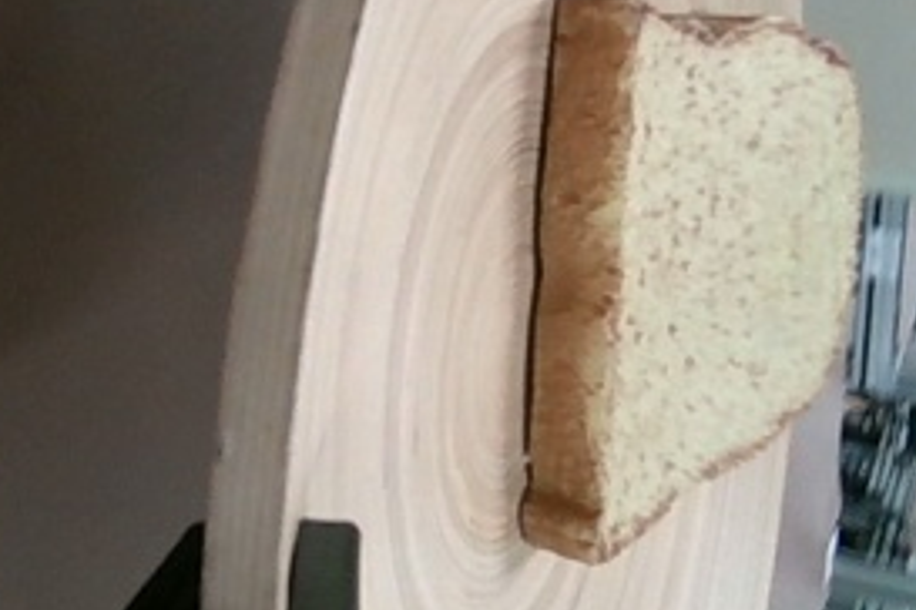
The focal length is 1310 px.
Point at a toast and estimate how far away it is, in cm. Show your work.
Pixel: (713, 259)
Endpoints: (680, 496), (709, 14)
Size in pixels = sqrt((709 - 680)**2 + (496 - 14)**2) = 483 px
True size ~ 10.4 cm
Depth = focal length * true size / size in pixels = 1310 * 10.4 / 483 = 28.2 cm
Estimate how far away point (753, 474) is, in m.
0.348
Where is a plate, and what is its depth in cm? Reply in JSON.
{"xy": [424, 108], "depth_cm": 20.5}
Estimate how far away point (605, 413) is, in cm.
25.6
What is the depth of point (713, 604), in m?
0.333
